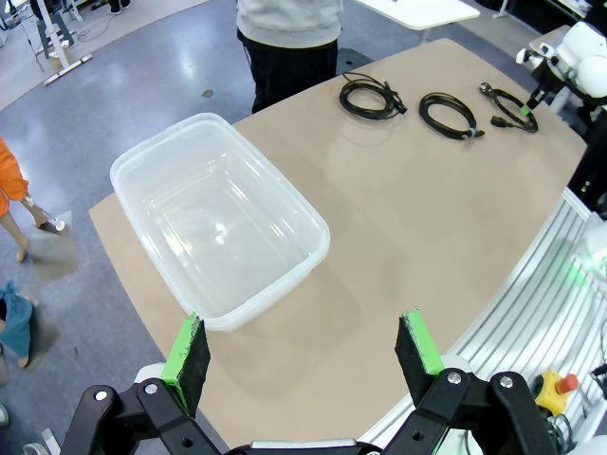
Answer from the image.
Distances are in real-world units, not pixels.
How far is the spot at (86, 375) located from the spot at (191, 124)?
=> Roughly 126.6 centimeters.
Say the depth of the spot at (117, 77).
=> Roughly 221.7 centimeters.
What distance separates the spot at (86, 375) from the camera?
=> Roughly 119.2 centimeters.
